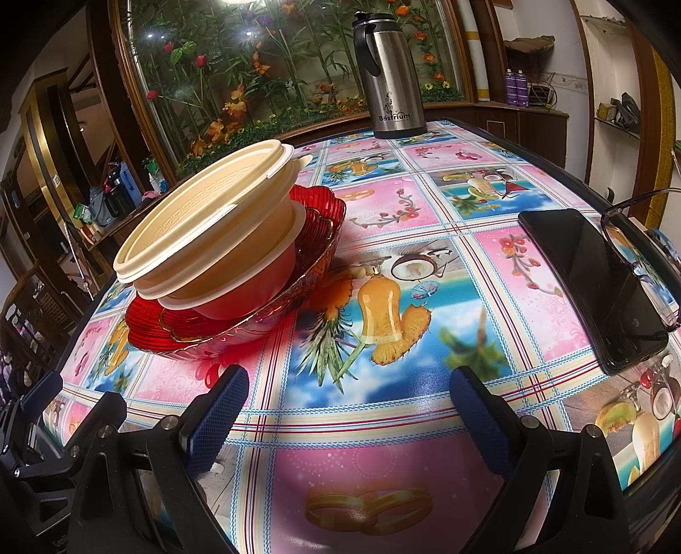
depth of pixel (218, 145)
1201 mm
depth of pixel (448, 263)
187 mm
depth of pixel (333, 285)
199 mm
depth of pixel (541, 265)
159 mm
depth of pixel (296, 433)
122 mm
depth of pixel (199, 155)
1229 mm
